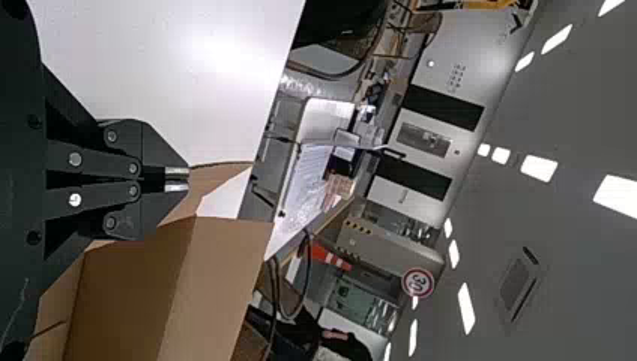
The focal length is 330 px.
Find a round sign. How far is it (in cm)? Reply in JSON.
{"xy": [418, 282], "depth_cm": 468.2}
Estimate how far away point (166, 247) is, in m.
0.252
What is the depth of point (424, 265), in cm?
780.6
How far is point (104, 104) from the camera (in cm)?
27.3
